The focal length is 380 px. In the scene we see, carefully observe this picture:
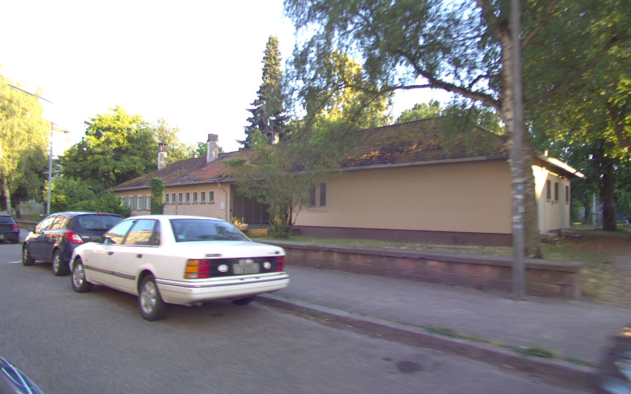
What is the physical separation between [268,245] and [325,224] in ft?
45.2

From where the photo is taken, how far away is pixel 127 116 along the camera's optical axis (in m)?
45.0

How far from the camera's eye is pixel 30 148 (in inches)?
1540

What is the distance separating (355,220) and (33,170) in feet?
128

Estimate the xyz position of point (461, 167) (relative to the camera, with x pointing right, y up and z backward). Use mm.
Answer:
(5709, 1125, -14615)

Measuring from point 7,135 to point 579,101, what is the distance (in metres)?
45.3

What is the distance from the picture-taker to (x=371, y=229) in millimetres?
17399

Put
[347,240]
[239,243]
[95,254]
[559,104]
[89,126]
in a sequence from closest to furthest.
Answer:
[239,243] < [95,254] < [559,104] < [347,240] < [89,126]

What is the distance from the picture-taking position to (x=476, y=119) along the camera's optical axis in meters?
10.9

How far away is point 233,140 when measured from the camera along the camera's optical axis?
4377 centimetres

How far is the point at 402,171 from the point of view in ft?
53.8

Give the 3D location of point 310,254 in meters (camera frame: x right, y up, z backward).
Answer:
(-0.11, -1.40, -9.46)

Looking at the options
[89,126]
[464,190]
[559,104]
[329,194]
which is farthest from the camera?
[89,126]

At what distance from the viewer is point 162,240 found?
5.26 meters

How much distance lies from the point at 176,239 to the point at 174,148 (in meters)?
67.3

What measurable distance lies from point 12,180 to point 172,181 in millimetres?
20794

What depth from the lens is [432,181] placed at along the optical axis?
15.6 metres

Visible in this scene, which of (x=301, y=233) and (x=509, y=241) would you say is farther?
(x=301, y=233)

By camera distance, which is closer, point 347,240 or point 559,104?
point 559,104

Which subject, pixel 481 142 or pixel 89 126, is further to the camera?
pixel 89 126

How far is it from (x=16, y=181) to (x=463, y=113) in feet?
149

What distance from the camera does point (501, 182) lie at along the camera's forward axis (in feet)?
44.6

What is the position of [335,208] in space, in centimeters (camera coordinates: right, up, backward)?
(104, -56, -1886)
